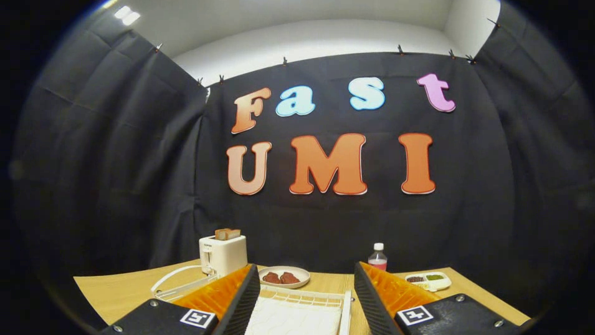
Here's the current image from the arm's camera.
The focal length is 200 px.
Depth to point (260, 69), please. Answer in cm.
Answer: Close to 121.2 cm.
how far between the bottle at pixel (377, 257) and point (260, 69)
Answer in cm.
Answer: They're about 135.7 cm apart.
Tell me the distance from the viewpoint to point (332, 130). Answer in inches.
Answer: 35.9 in, roughly.
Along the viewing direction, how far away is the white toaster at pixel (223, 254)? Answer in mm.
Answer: Roughly 607 mm from the viewpoint.
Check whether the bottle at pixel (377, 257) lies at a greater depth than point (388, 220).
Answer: no
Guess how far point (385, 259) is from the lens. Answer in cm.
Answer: I'd estimate 48.4 cm.
